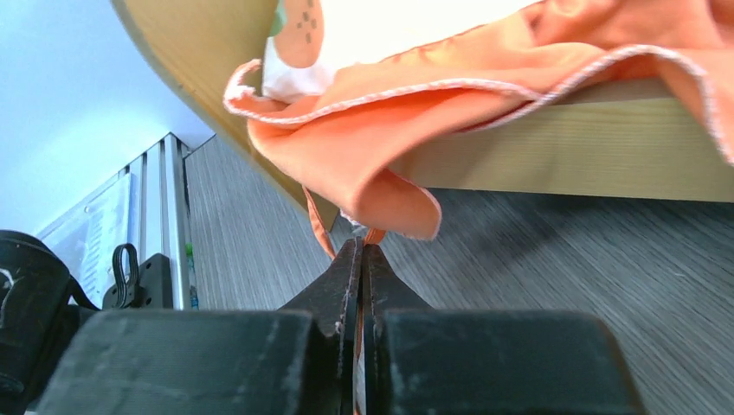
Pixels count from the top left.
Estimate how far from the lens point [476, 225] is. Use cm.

approx. 22.1cm

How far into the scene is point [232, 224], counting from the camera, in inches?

approx. 12.9in

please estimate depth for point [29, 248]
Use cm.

approx. 20.4cm

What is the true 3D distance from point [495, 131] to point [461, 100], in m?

approx. 0.037m

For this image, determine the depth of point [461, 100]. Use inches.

approx. 4.1in

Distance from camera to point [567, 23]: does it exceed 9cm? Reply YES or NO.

YES

